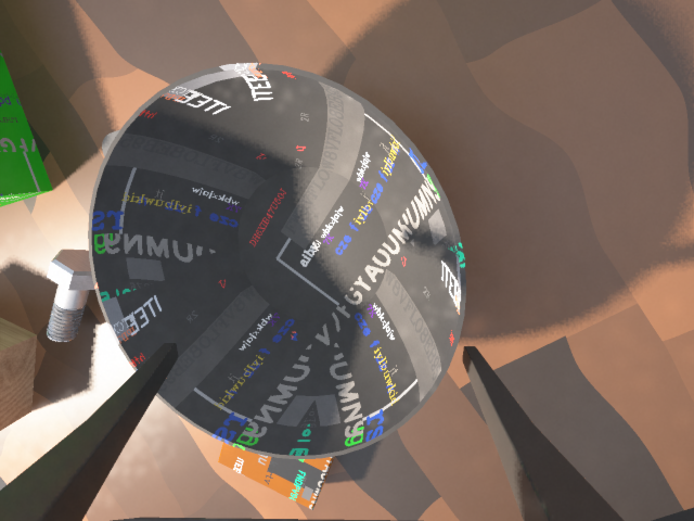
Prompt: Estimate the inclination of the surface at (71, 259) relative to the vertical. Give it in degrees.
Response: 0°.

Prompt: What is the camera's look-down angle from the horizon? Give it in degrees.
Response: 69°.

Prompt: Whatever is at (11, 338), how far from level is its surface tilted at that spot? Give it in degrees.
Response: 90°.

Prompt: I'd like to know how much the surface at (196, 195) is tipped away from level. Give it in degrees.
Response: 54°.

